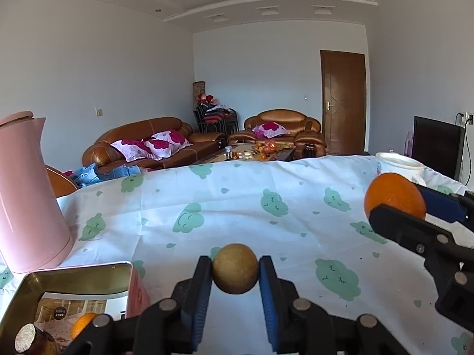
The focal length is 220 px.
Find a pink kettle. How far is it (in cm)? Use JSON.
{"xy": [48, 240], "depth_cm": 23.5}
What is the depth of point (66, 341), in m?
0.138
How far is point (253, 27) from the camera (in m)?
3.308
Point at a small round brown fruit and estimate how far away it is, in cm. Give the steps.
Position in the image: (236, 266)
Opposite edges: (235, 243), (235, 294)
Span in pixels = 294 - 243 = 51 px
Physical span ~ 2.6 cm
Depth = focal length * physical span / span in pixels = 220 * 2.6 / 51 = 11.2 cm
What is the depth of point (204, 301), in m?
0.091
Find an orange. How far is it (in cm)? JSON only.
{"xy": [391, 190], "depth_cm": 11.0}
